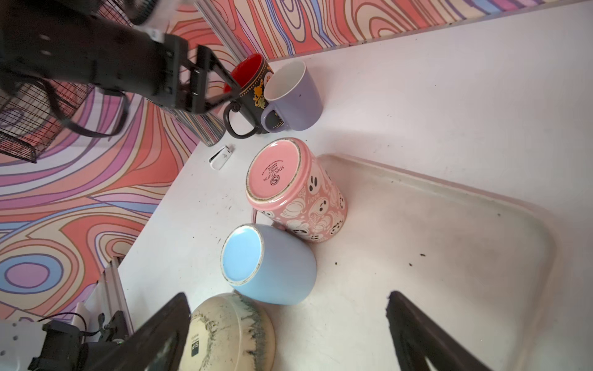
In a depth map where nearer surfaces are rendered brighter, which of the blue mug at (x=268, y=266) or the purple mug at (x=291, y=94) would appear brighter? the blue mug
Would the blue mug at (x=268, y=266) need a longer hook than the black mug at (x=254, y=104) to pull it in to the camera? no
